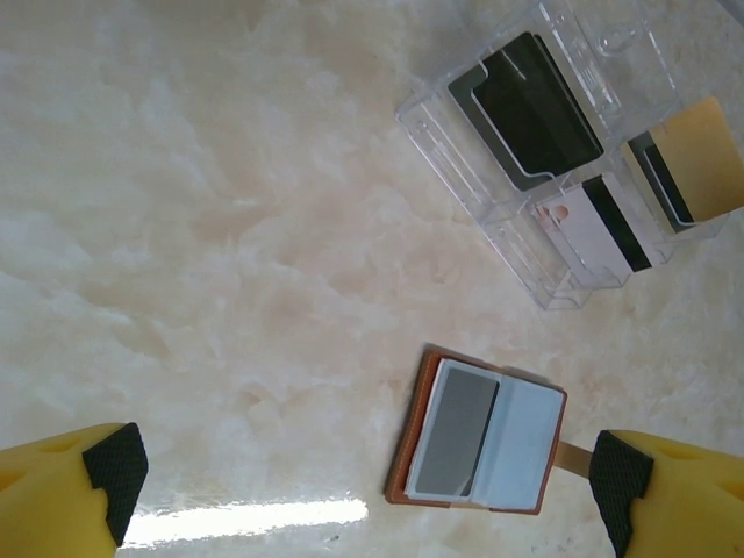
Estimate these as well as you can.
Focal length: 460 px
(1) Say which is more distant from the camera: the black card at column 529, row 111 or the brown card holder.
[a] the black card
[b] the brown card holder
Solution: [b] the brown card holder
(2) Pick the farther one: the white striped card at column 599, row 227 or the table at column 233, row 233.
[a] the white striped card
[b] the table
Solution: [a] the white striped card
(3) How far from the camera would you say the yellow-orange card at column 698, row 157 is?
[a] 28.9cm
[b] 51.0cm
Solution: [a] 28.9cm
